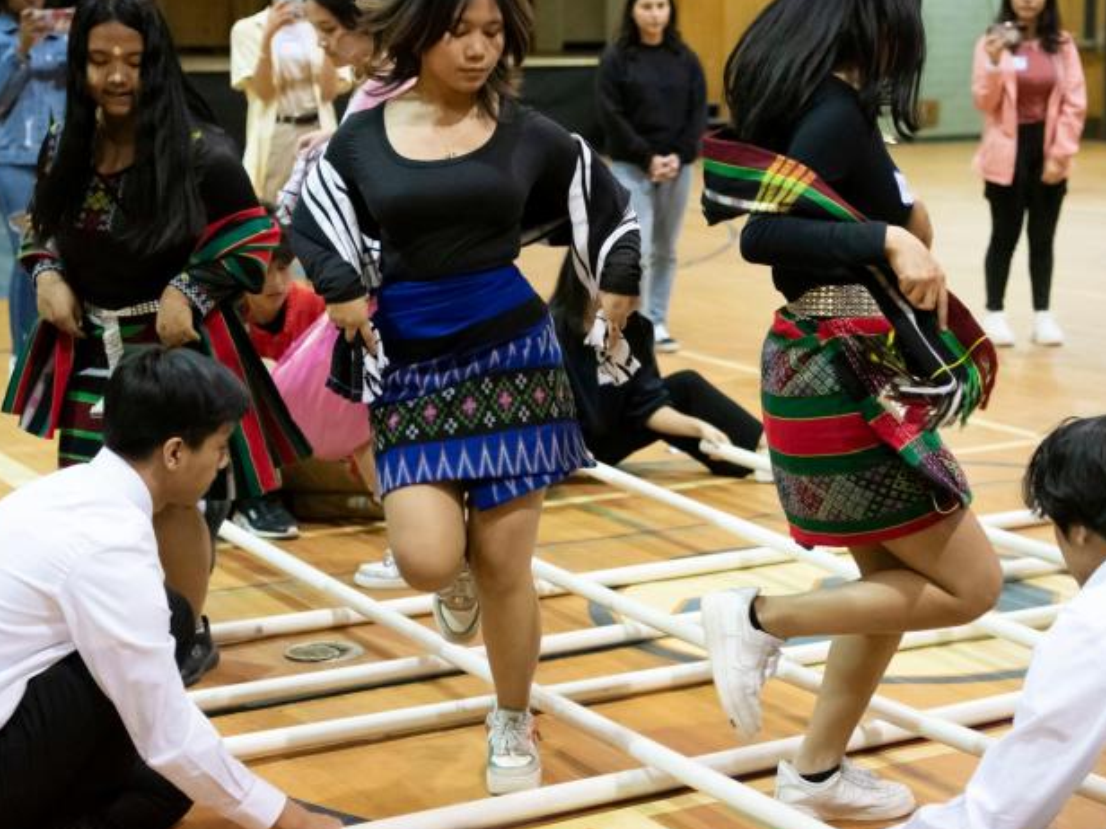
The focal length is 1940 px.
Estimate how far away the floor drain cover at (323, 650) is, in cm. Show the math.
Opposite edges: (284, 652), (363, 652)
Physical span ≈ 18.9 cm
Span in the image = 363 - 284 = 79 px
Depth = focal length × physical span / span in the image = 1940 × 18.9 / 79 = 464.1 cm
